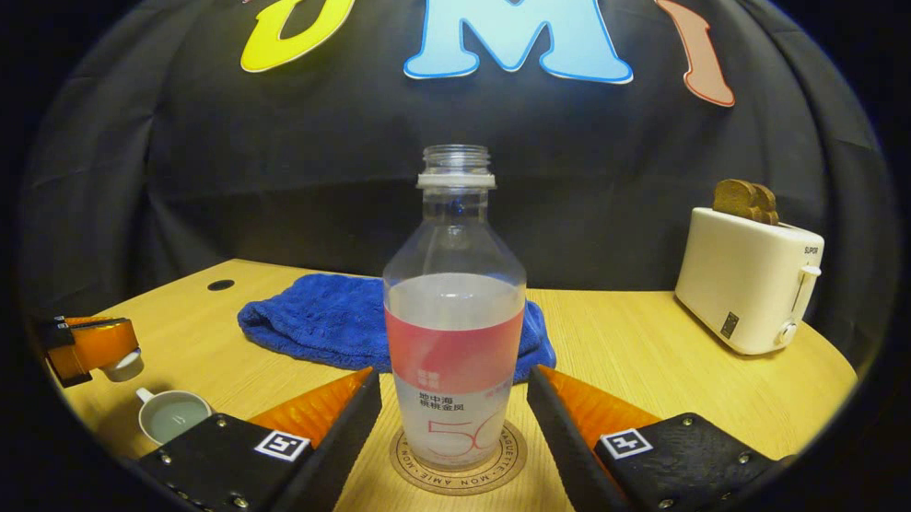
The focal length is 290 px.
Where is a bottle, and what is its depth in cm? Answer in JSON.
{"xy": [453, 279], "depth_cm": 10.0}
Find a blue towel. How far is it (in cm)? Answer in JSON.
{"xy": [318, 322], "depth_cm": 28.2}
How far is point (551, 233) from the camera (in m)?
0.413
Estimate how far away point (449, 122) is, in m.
0.394
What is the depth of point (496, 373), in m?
0.108
